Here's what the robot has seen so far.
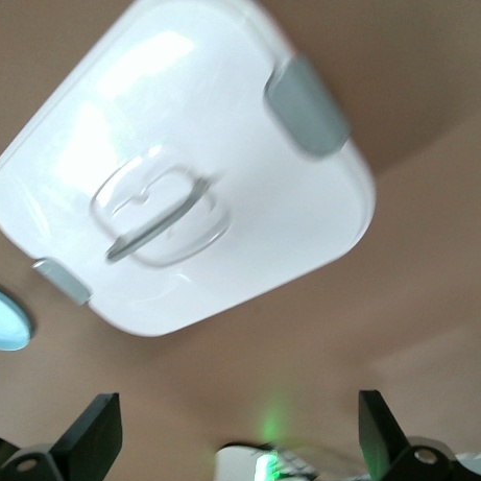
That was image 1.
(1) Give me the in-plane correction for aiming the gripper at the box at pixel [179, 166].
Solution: left: 0.056 meters, up: 0.109 meters
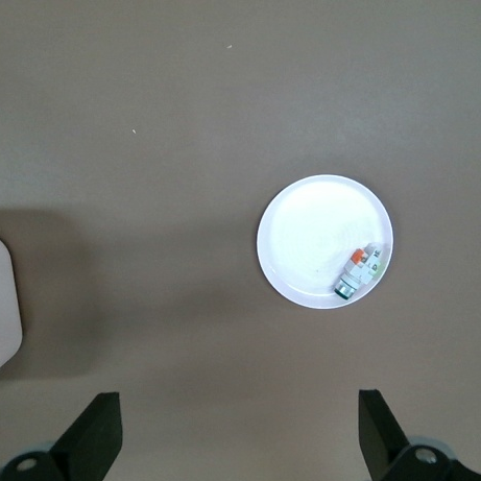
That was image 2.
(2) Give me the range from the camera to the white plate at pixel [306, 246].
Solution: 0.565 meters
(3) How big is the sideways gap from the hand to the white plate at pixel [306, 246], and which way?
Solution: right: 0.070 meters
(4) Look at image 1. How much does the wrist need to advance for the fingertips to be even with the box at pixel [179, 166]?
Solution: 0.171 meters
